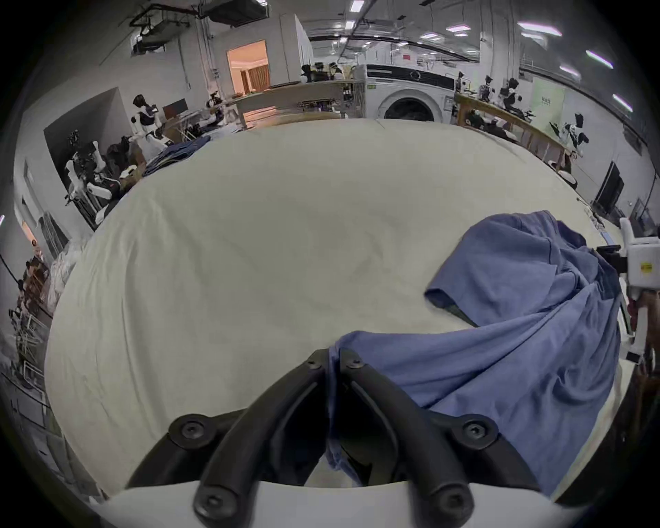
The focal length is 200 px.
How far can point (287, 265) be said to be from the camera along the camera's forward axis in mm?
188

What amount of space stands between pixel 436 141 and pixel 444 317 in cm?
54.6

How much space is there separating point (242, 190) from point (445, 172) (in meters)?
0.373

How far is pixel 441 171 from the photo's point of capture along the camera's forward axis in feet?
1.025

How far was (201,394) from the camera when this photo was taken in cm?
11.2

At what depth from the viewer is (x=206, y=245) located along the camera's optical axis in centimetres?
21.5

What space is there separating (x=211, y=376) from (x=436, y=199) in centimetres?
33.8

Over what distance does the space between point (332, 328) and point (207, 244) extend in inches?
7.30

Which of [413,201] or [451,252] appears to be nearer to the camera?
[451,252]

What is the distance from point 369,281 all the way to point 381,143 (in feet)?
1.327

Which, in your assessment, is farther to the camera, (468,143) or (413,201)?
(468,143)

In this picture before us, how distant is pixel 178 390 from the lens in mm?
111

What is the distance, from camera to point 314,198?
25.8 cm

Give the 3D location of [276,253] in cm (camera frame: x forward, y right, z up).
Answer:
(19.9, -5.6, 1.1)

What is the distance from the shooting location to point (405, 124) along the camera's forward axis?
1.880ft

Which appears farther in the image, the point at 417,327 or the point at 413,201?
the point at 413,201

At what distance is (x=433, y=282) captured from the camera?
16.5 cm

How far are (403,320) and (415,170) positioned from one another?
288 mm

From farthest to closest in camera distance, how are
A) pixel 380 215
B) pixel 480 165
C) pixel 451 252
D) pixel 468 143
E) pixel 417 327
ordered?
pixel 468 143, pixel 480 165, pixel 380 215, pixel 451 252, pixel 417 327

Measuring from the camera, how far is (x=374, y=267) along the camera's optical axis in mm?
182

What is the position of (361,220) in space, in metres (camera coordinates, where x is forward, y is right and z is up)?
(0.224, 0.037, 0.051)

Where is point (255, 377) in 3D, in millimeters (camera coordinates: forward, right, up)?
(125, -56, -85)

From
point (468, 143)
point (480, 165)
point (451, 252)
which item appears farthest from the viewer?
point (468, 143)
